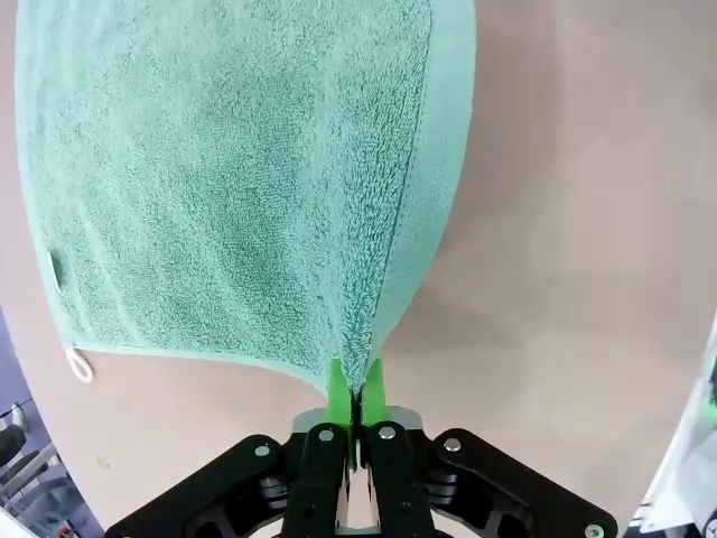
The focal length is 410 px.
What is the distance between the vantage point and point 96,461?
13.40 inches

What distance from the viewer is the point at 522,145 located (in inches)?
6.73

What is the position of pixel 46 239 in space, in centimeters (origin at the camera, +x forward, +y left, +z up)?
(25.5, 24.7, 2.9)

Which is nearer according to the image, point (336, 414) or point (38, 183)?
point (336, 414)

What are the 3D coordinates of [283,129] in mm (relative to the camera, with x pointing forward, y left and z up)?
(191, 36, 73)

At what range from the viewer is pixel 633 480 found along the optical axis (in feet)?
0.70

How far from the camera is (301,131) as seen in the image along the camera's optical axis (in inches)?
7.45

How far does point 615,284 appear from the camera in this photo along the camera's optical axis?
7.10 inches

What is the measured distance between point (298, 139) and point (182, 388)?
0.626 ft

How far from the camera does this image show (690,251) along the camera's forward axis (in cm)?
16.4

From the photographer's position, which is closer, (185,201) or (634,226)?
(634,226)

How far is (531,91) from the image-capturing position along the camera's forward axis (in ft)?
0.53

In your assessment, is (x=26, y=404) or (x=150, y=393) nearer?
(x=150, y=393)

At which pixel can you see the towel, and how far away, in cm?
[234, 181], 20.5 cm

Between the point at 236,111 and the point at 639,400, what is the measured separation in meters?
0.28

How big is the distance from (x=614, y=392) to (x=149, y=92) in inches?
12.76

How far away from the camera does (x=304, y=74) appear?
180 millimetres

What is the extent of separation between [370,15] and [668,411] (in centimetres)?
28.3
